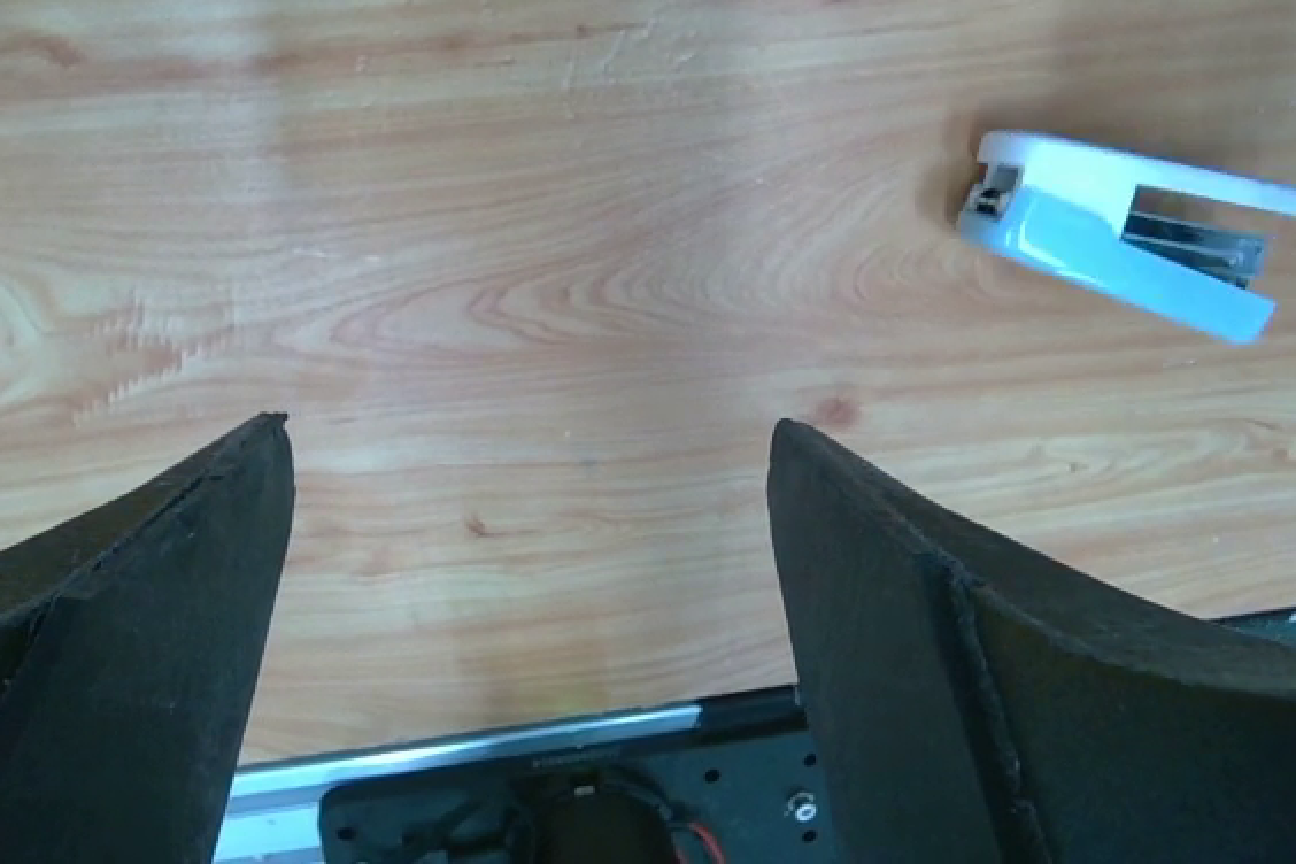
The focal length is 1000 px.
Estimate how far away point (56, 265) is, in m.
0.297
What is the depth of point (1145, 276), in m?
0.301
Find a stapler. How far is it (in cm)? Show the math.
Position in the image: (1051, 214)
Edge pixels: (985, 171), (1260, 263)
Apparent span = √((1260 − 985)² + (263 − 171)²) = 290 px
Actual span ≈ 9.4 cm
Depth = focal length × actual span ÷ apparent span = 1000 × 9.4 ÷ 290 = 32.4 cm
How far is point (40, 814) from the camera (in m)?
0.073
